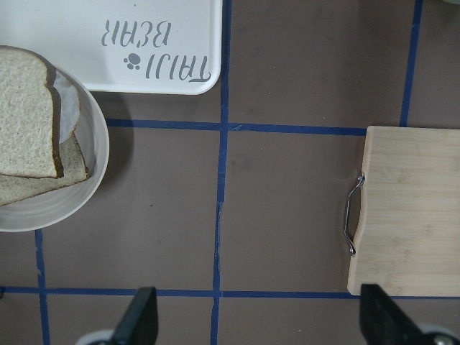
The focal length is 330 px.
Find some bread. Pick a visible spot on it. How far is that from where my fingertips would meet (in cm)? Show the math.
Where the fingertips would meet: pixel (256, 295), depth ≈ 16.0 cm
Bread: pixel (29, 97), depth ≈ 31.8 cm
Ahead = object depth - fingertip depth = 31.8 - 16.0 = 15.8 cm
Right of the fingertips ≈ -20.7 cm
Down from the fingertips ≈ -13.0 cm
Straight-line distance = √(ahead² + right² + down²) = √(15.8² + (-20.7)² + (-13.0)²) = 29.1 cm
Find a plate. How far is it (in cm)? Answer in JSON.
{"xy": [40, 211], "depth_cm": 42.7}
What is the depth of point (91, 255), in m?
0.46
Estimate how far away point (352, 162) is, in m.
0.45
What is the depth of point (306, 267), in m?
0.48
